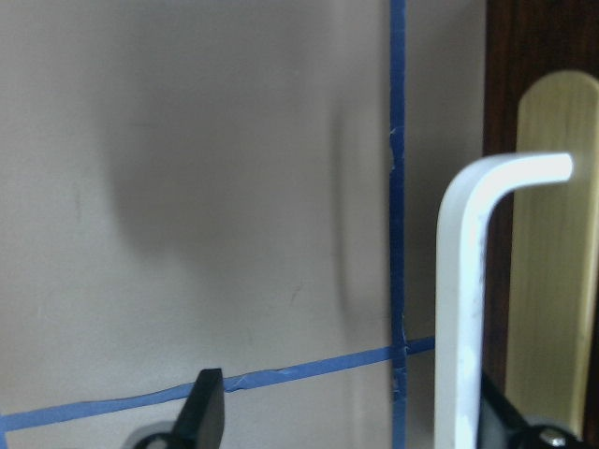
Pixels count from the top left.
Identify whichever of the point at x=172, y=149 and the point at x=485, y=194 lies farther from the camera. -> The point at x=172, y=149
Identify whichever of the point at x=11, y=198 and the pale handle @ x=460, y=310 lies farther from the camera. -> The point at x=11, y=198
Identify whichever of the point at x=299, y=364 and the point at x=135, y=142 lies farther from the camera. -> The point at x=299, y=364
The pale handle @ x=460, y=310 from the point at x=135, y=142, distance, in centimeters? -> 17.8 cm
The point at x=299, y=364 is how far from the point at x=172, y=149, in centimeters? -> 15.4 cm
